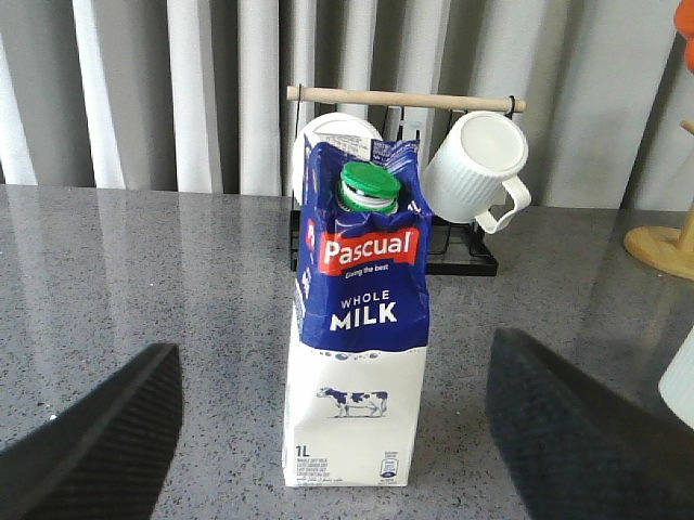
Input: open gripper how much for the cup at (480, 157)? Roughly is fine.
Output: about 10 cm
